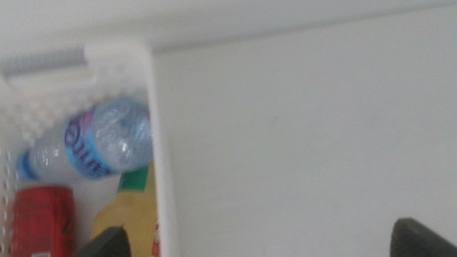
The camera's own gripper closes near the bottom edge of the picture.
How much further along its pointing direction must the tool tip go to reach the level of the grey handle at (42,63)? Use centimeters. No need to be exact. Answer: around 26 centimeters
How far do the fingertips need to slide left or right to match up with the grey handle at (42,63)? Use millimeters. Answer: left: 176 millimeters
